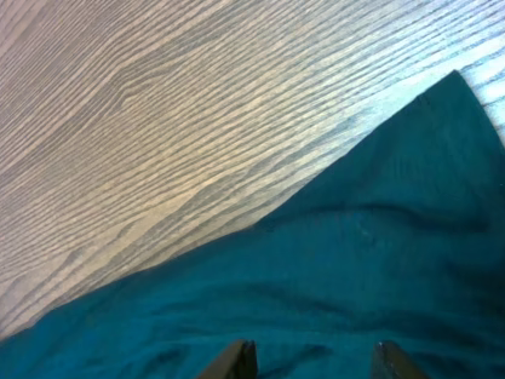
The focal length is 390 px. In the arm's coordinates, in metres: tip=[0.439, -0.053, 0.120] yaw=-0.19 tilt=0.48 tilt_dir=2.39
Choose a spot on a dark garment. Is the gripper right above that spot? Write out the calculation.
Dark garment: at (394, 256)
Spot straight below the gripper: (405, 247)
Offset right in the picture ≈ -0.005 m
Offset up in the picture ≈ -0.005 m
Picture right, in the arm's axes = (cos(yaw), sin(yaw)) = (cos(-0.19), sin(-0.19)) = (0.982, -0.189)
Picture up, in the arm's axes = (-sin(yaw), cos(yaw)) = (0.189, 0.982)
Move = offset right × picture right + offset up × picture up = -0.005 × (0.982, -0.189) + (-0.005) × (0.189, 0.982) = (-0.006, -0.004) m
Target = tip + move = (0.439, -0.053) + (-0.006, -0.004) = (0.433, -0.057) m
Length of the move = √((-0.006)² + (-0.004)²) = 0.007 m
Lined up (within 0.02 m)? 0.007 < 0.02, so yes
